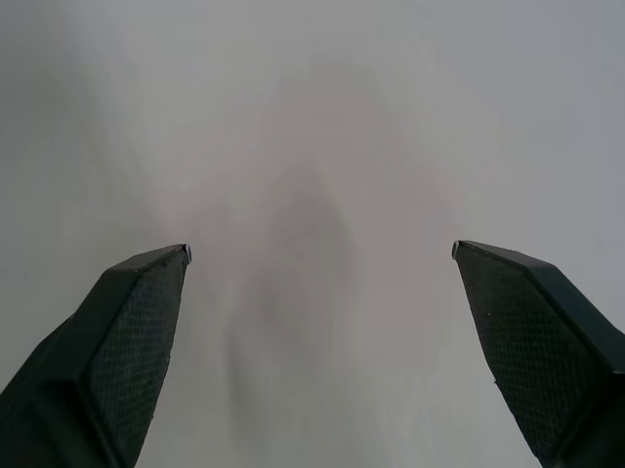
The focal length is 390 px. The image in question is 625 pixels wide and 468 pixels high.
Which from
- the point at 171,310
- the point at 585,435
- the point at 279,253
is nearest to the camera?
the point at 585,435

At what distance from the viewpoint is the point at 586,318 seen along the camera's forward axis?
0.062m

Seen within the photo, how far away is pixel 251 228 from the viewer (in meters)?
0.130

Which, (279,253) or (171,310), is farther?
(279,253)

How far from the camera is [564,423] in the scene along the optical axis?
62mm

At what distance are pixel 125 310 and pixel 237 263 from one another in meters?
0.060

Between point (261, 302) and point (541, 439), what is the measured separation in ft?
0.260

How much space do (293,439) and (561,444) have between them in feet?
0.219

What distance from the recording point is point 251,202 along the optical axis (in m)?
0.134

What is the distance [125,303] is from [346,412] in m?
0.075

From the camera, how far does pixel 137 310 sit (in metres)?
0.069

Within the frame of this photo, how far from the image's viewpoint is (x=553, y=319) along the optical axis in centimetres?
6.4

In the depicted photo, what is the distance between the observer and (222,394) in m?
0.107

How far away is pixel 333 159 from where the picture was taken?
15.3 centimetres

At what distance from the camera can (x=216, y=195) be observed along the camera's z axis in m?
0.130

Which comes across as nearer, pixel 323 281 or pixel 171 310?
pixel 171 310

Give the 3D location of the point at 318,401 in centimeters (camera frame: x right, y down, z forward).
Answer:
(0.4, 4.9, 11.3)

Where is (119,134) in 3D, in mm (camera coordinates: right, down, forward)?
(-64, -34, 131)

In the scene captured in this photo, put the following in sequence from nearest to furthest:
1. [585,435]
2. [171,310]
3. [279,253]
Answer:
1. [585,435]
2. [171,310]
3. [279,253]

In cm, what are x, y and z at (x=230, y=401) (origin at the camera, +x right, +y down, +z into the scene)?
(-2.1, 4.6, 10.7)

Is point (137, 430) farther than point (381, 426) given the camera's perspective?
No

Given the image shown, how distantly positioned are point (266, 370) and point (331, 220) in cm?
5.6

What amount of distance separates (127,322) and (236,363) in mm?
53
